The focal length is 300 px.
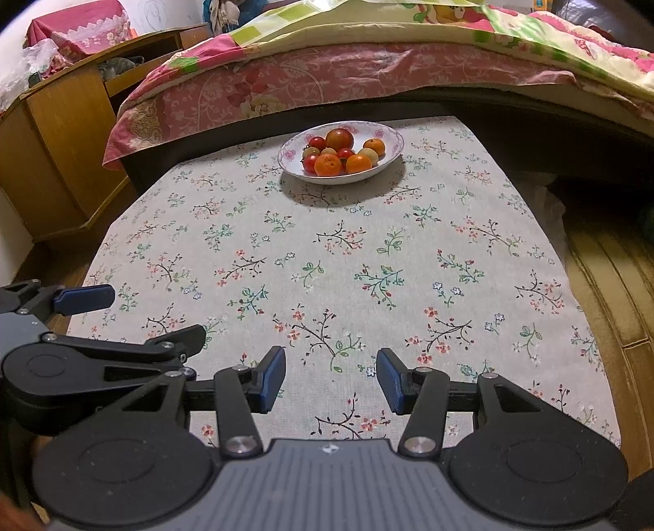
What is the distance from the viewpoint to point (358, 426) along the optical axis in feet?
0.661

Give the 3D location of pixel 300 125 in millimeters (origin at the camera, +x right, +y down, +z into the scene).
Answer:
(-56, -286, 497)

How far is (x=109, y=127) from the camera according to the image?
2.436ft

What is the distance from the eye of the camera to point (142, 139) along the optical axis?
48.6 centimetres

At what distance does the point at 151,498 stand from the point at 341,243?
0.297 m

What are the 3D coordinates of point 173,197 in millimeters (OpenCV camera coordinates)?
(-260, -143, 444)

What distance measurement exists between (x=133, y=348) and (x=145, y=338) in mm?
189

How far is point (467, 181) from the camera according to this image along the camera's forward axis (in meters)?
0.348

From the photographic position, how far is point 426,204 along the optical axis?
1.105ft

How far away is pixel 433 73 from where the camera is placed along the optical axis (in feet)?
1.355

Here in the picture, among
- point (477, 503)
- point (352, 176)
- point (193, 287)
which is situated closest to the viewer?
point (477, 503)

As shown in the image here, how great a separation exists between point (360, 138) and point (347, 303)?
300 millimetres

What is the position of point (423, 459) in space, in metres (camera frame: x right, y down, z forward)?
(0.019, 0.036, 0.053)

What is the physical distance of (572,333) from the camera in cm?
20.8

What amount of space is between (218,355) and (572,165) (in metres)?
0.795

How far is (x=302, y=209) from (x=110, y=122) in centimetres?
94.7

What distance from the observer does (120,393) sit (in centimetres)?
8.9

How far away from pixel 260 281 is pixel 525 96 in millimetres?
592

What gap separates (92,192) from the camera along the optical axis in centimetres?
72.8

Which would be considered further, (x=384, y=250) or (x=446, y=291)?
(x=384, y=250)

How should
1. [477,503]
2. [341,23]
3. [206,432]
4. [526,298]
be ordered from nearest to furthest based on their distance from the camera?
[477,503] < [206,432] < [526,298] < [341,23]

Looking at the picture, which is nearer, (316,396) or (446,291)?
(316,396)

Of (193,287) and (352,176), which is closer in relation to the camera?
(193,287)
